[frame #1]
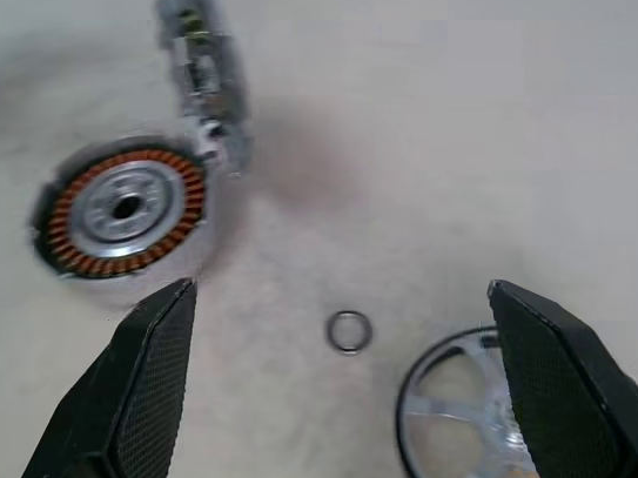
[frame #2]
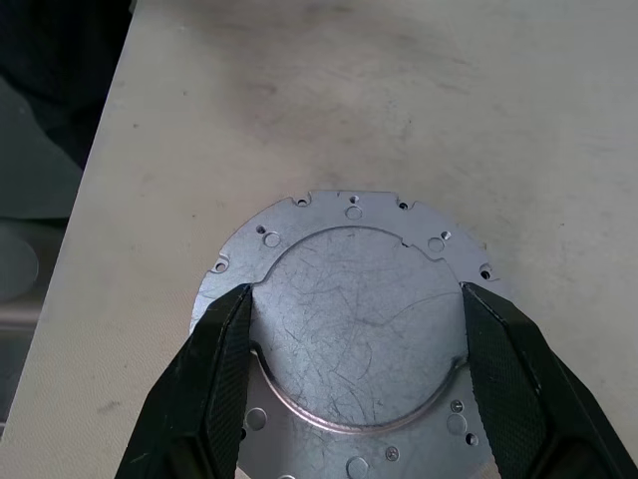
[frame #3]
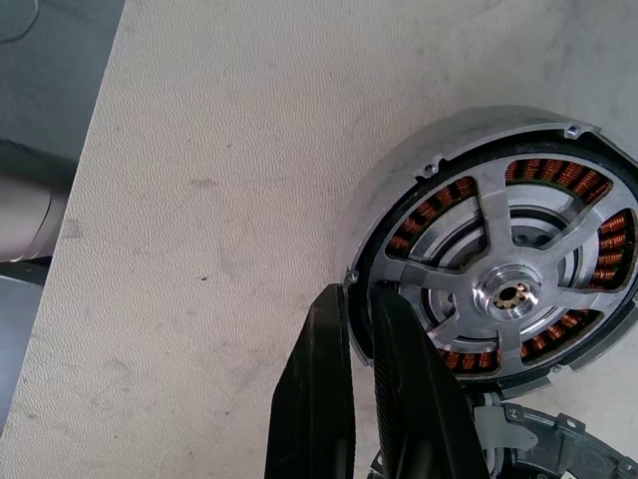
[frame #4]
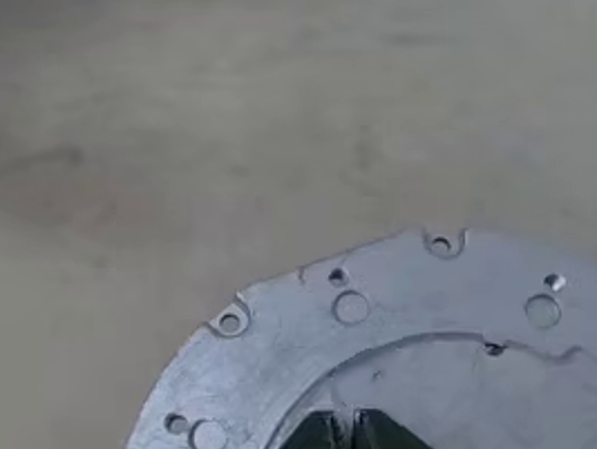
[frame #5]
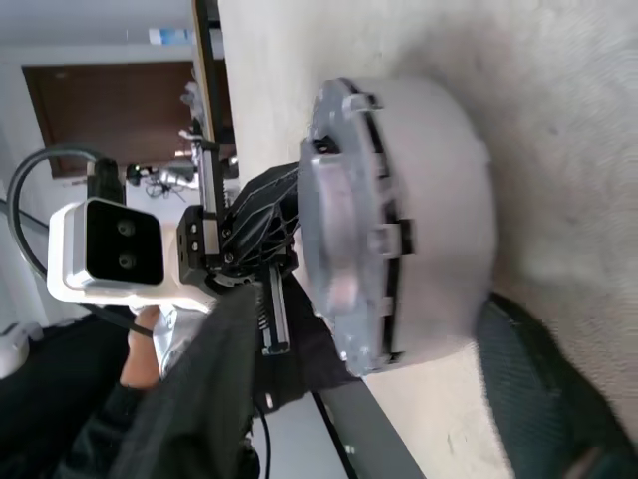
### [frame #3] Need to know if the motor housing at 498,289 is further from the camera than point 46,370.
No.

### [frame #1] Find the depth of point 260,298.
0.207 metres.

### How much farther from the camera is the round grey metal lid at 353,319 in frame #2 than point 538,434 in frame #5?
0.032 metres.

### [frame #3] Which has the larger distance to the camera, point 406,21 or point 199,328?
Point 199,328.

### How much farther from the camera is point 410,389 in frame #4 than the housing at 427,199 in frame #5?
0.028 metres.

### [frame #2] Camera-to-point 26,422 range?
0.130 metres.

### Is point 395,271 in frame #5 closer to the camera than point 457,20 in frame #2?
Yes.

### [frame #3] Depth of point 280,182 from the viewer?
0.140 metres.

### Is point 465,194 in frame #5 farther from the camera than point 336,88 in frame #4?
No.

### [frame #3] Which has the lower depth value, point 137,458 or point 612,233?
Point 612,233.

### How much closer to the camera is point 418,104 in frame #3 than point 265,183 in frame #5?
0.031 metres.

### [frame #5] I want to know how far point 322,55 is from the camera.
0.208 metres.

